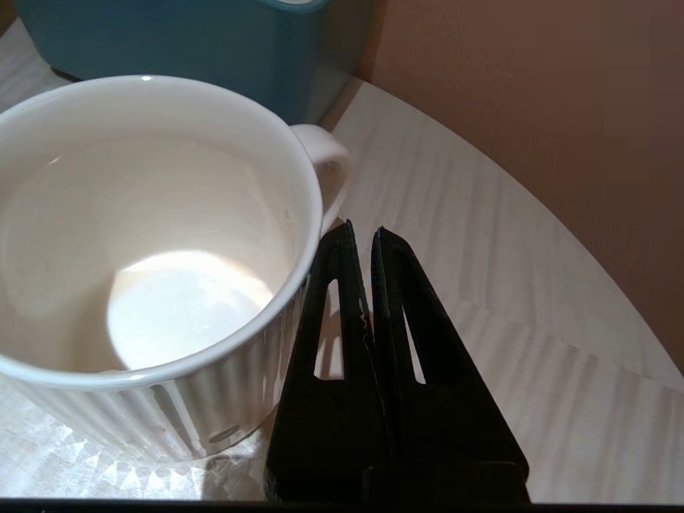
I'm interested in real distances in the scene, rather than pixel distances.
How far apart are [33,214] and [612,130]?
0.307m

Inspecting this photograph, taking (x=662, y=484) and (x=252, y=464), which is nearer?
(x=252, y=464)

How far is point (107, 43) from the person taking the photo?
0.223 m

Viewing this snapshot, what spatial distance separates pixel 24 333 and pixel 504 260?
0.661 feet

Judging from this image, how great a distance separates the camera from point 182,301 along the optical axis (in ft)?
0.560

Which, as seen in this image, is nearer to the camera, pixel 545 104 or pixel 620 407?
pixel 620 407

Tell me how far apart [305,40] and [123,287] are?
0.412 ft

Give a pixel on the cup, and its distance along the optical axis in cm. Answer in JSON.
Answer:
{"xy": [110, 235], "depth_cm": 15.9}

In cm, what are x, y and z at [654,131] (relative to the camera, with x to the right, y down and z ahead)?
(18.7, -7.5, 27.4)

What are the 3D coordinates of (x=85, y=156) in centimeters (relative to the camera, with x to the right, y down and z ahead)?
(-7.7, -3.0, 13.3)

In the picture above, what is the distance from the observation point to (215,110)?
129mm

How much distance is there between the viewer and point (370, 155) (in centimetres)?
25.3

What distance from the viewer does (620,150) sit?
293 millimetres

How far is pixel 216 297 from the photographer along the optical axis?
0.568 feet

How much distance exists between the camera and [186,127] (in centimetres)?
13.6

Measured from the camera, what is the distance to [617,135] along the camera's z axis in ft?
0.936

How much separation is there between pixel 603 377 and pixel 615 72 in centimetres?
17.1

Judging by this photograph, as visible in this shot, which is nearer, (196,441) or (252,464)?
(196,441)
